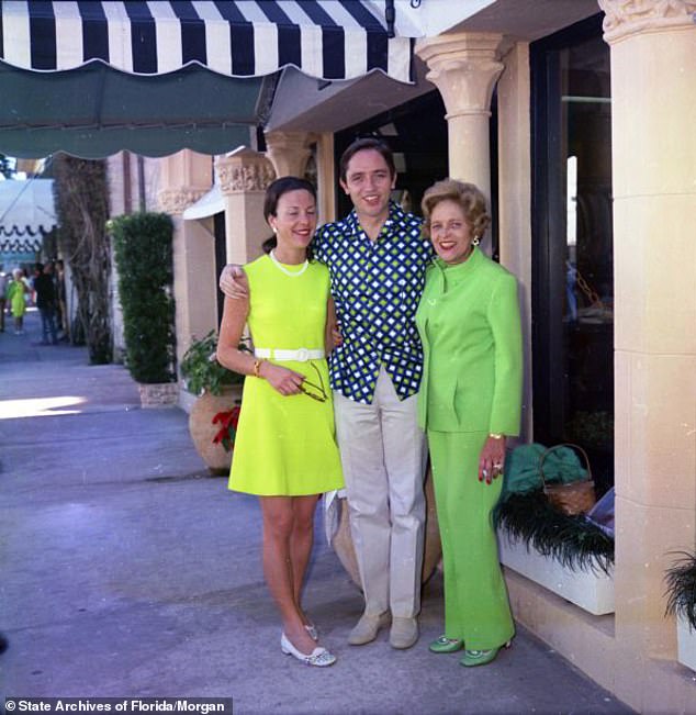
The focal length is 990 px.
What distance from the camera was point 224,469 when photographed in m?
7.45

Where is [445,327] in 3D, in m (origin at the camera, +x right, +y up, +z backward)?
(0.35, 0.11, -3.52)

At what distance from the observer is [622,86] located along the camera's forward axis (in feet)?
10.7

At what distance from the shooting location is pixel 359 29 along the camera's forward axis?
443cm

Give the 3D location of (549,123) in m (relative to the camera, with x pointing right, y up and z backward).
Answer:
(0.95, 1.10, -4.66)

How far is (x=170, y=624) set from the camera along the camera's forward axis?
431cm

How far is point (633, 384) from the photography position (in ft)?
10.8

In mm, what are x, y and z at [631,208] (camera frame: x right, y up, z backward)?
(930, 489, -3242)

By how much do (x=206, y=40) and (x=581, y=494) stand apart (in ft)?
8.13

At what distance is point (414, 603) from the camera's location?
3924mm

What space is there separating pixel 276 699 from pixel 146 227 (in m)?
8.62

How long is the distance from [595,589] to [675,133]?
164cm

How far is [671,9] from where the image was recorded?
10.1 ft

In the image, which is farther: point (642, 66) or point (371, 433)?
point (371, 433)

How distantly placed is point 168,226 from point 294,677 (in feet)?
28.1

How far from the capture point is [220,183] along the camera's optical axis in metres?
9.55

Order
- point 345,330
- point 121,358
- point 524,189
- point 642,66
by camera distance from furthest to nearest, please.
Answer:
point 121,358, point 524,189, point 345,330, point 642,66

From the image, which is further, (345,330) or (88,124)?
(88,124)

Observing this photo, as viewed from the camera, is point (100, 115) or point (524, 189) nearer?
point (524, 189)

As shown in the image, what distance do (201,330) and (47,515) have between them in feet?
16.2

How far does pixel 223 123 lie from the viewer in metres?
7.72

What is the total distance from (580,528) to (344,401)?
1027 millimetres

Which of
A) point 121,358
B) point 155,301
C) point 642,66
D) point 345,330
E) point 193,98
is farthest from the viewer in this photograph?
point 121,358
